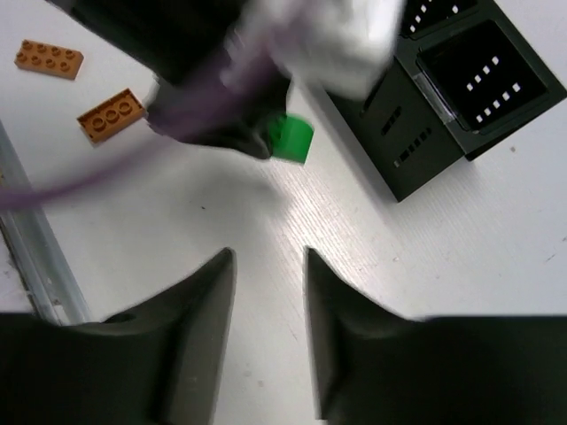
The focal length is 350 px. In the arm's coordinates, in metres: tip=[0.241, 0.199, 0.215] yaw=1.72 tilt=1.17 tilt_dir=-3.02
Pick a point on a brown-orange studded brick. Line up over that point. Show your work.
Brown-orange studded brick: pixel (42, 57)
Spot straight below the gripper: (262, 291)
Error right in the image ≈ -0.253 m
Error up in the image ≈ 0.249 m
Image right, in the arm's axes = (cos(yaw), sin(yaw)) = (cos(1.72), sin(1.72)) = (-0.149, 0.989)
Image up, in the arm's axes = (-sin(yaw), cos(yaw)) = (-0.989, -0.149)
Move = error right × image right + error up × image up = -0.253 × (-0.149, 0.989) + 0.249 × (-0.989, -0.149) = (-0.209, -0.287) m
Goal = tip + move = (0.241, 0.199) + (-0.209, -0.287) = (0.032, -0.088) m
Length of the move = √((-0.209)² + (-0.287)²) = 0.355 m
Lined up already (within 0.02 m)? 0.355 ≥ 0.02, so no
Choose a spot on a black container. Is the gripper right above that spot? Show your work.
Black container: pixel (465, 83)
Spot straight below the gripper: (262, 291)
Error right in the image ≈ 0.189 m
Error up in the image ≈ 0.193 m
Image right, in the arm's axes = (cos(yaw), sin(yaw)) = (cos(1.72), sin(1.72)) = (-0.149, 0.989)
Image up, in the arm's axes = (-sin(yaw), cos(yaw)) = (-0.989, -0.149)
Move = error right × image right + error up × image up = 0.189 × (-0.149, 0.989) + 0.193 × (-0.989, -0.149) = (-0.219, 0.158) m
Goal = tip + move = (0.241, 0.199) + (-0.219, 0.158) = (0.022, 0.357) m
Length of the move = √((-0.219)² + 0.158²) = 0.270 m
Lined up (within 0.02 m)? 0.270 ≥ 0.02, so no
